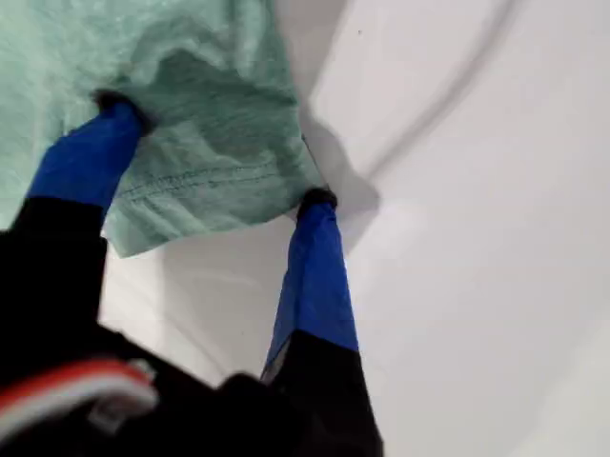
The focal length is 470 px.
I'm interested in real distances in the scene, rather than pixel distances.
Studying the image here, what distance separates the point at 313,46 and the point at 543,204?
0.08 metres

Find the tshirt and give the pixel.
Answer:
(205, 104)

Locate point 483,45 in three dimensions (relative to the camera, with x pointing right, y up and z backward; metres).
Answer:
(0.047, 0.047, -0.121)

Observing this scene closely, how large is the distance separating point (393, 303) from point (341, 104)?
0.08 meters

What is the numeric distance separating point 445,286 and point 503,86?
74mm

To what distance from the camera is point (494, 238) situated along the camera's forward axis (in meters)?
0.15

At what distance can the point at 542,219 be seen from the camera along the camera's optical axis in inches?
5.73

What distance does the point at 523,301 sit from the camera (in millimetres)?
166

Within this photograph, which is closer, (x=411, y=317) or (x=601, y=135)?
(x=601, y=135)

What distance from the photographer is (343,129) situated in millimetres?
144

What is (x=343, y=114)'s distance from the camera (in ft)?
0.46

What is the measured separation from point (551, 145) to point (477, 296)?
0.06m

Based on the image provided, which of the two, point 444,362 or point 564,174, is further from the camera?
point 444,362

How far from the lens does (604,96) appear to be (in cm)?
12.1

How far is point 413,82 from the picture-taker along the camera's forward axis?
0.13 m

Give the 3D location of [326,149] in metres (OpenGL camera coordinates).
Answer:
(0.008, 0.025, -0.148)

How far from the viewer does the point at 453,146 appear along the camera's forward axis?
139 millimetres
